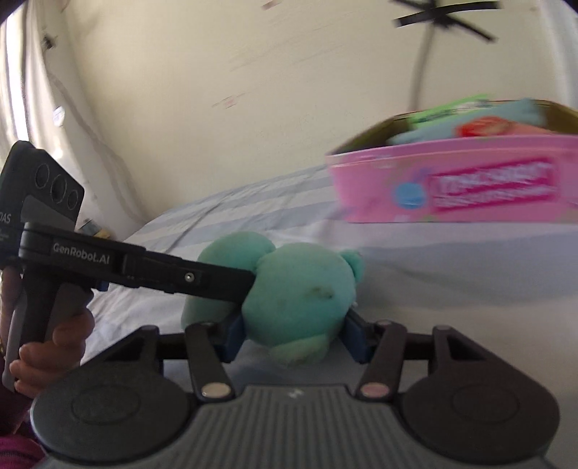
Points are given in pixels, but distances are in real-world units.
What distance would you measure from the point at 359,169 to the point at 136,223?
0.934m

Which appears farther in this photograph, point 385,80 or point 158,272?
point 385,80

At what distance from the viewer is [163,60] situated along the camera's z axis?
0.531 metres

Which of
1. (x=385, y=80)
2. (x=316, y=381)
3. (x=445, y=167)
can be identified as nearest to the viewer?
(x=316, y=381)

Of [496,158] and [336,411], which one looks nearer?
[336,411]

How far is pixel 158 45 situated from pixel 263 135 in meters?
0.425

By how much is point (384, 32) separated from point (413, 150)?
1.268ft

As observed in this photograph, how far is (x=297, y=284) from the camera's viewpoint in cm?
11.0

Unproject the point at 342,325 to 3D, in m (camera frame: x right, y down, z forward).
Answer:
(0.021, 0.035, 0.117)

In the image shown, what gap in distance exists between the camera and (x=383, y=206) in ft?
0.776

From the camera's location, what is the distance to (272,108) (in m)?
0.543

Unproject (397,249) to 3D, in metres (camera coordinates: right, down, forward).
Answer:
(0.081, 0.000, 0.204)

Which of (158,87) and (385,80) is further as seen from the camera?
(158,87)

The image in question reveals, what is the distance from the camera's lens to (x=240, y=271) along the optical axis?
0.113 meters

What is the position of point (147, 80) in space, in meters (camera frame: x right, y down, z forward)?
(-0.428, -0.487, 0.581)

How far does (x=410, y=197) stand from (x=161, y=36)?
2.463 ft

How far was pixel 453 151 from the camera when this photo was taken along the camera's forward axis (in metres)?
0.170

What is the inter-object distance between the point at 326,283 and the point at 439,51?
0.523m

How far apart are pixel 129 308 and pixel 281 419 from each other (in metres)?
0.332

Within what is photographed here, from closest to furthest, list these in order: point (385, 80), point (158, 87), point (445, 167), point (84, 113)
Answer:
point (445, 167), point (385, 80), point (158, 87), point (84, 113)

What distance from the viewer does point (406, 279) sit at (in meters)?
0.174

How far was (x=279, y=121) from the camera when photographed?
0.557 metres

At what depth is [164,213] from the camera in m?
0.814
